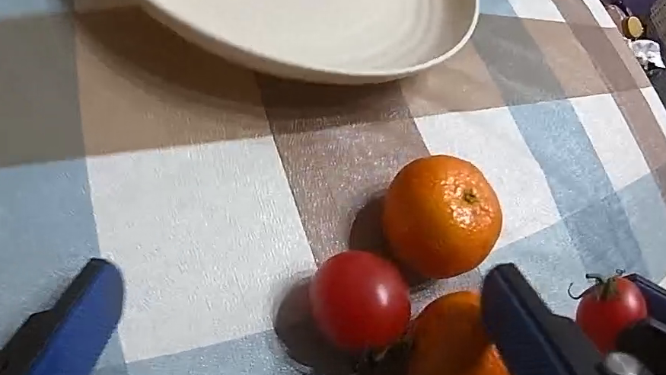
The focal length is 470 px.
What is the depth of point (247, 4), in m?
0.194
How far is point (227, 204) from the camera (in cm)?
15.0
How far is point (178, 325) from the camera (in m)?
0.124
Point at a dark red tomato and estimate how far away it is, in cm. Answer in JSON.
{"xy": [361, 296], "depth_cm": 12.1}
